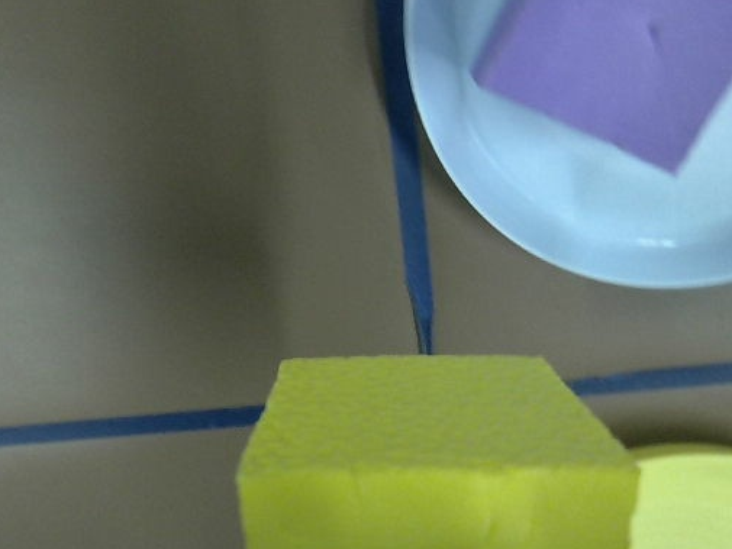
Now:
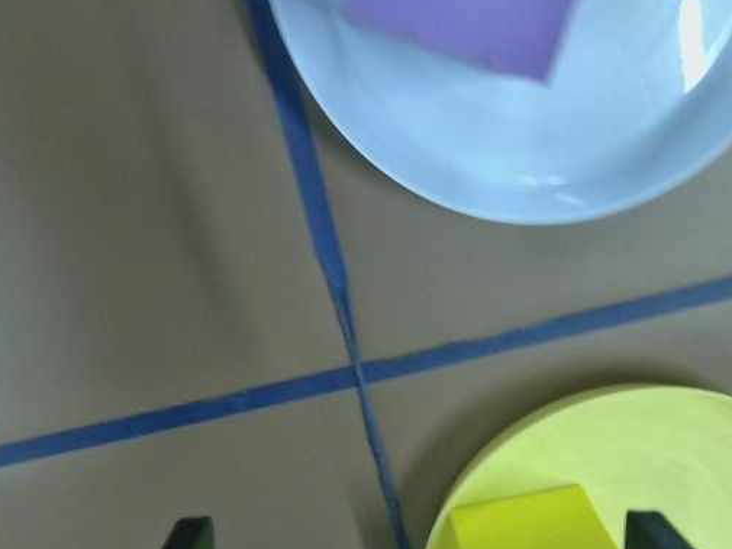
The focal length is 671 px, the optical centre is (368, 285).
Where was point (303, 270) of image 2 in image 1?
[396, 299]
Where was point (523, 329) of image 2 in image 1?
[604, 379]
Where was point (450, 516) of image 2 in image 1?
hidden
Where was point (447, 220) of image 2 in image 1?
[543, 269]
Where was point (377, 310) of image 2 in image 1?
[462, 344]
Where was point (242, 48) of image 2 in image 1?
[366, 88]
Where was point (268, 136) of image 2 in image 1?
[380, 173]
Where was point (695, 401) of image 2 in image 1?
out of view
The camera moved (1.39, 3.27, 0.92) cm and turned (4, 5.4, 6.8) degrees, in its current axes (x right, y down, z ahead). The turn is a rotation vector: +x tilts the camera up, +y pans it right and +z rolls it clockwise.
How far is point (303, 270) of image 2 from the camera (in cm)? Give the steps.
Match in image 1: (396, 299)
Lens distortion: small
Corrected for the turn = (396, 299) rotated by (-4, -5.4, -6.8) degrees = (337, 346)
Disparity in y = 346 − 270 = 76 px
Pixels from centre = 346 − 285 = 61 px
Depth = (focal length × move down − pixels from centre × move ahead) / disparity = (671 × 3.27 − 61 × 0.92) / 76 = (2194.17 − 56.12) / 76 = 2138.05 / 76 = 28.1 cm
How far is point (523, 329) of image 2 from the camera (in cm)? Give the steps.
Match in image 1: (604, 379)
Lens distortion: small
Corrected for the turn = (604, 379) rotated by (-4, -5.4, -6.8) degrees = (549, 399)
Disparity in y = 399 − 329 = 70 px
Pixels from centre = 399 − 285 = 114 px
Depth = (focal length × move down − pixels from centre × move ahead) / disparity = (671 × 3.27 − 114 × 0.92) / 70 = (2194.17 − 104.88) / 70 = 2089.29 / 70 = 29.8 cm
